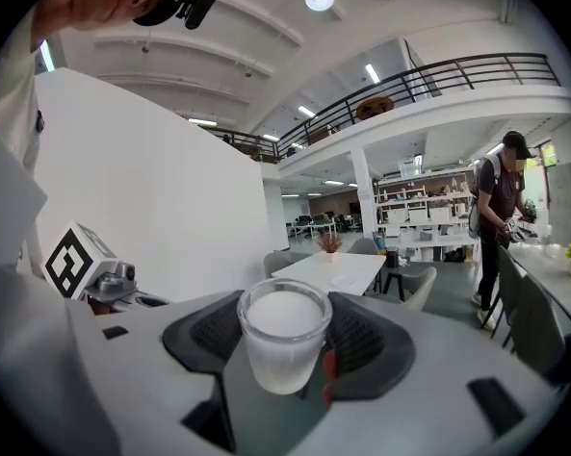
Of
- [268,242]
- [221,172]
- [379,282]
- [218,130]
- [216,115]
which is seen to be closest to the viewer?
[379,282]

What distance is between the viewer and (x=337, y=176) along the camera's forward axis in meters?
5.747

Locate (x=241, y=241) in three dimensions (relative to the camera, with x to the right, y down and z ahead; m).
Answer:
(-0.544, 0.173, 1.739)

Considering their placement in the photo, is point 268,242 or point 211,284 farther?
point 268,242

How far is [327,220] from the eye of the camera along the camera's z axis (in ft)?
21.766

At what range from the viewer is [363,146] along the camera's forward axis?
2529mm

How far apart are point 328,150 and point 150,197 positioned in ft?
11.176

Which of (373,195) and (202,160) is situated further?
(373,195)

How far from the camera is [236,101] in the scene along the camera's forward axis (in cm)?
478.1

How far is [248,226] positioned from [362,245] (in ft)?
4.679

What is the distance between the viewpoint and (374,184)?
258.8 centimetres

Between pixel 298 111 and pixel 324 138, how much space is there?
152.09 inches

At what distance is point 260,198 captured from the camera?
6.846 ft

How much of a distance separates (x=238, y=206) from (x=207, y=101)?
604.9 centimetres

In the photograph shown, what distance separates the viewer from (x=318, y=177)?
222.86 inches

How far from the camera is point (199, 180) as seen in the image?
142.2cm

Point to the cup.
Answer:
(282, 334)

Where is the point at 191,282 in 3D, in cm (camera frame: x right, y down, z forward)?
(-91.4, 53.5, 122.3)
